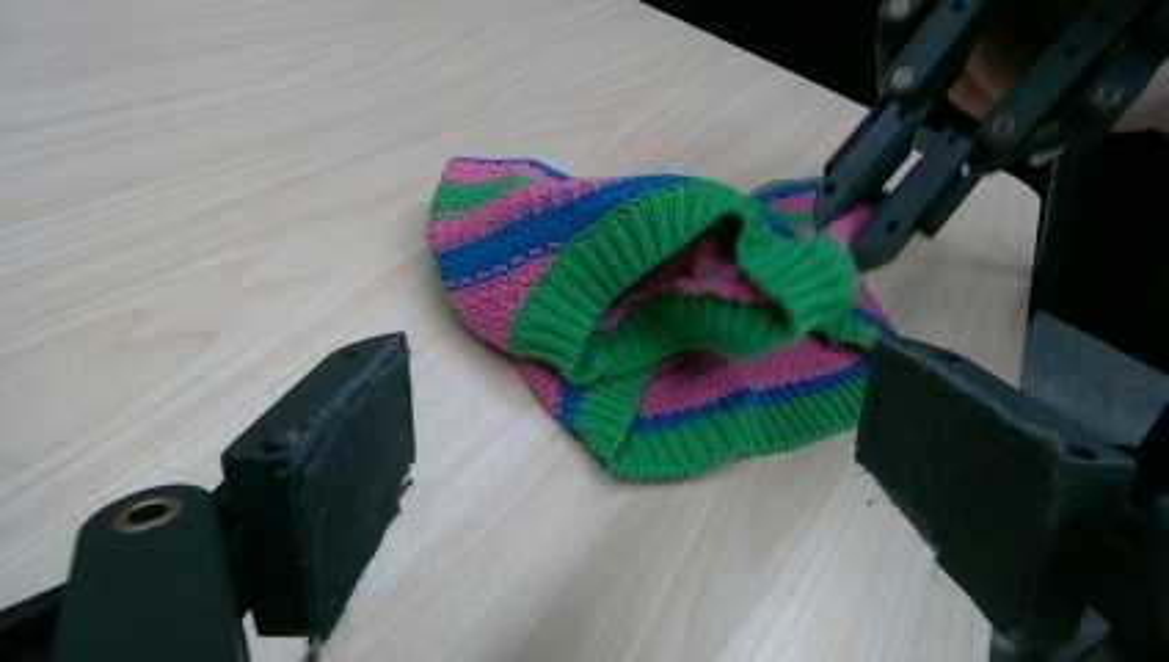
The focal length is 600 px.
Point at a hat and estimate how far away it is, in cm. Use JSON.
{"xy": [594, 260], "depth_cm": 18.2}
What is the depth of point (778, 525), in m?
0.18
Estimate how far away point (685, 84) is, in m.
0.41
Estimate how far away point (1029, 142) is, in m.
0.15
